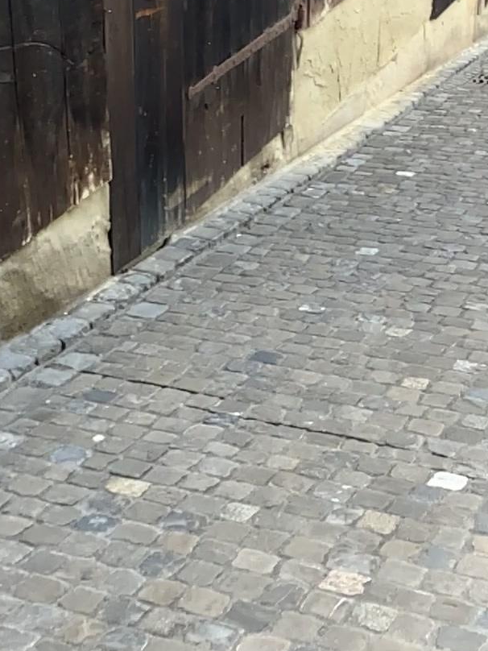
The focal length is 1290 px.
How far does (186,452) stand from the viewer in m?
3.45

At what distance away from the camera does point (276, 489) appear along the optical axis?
3.25m

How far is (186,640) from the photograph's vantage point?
8.53 feet

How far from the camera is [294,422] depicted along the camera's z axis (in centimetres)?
365

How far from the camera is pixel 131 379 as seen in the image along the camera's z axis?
12.9ft

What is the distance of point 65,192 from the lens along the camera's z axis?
14.4 ft

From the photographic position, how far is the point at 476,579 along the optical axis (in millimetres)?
2843

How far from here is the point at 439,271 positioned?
4925 mm
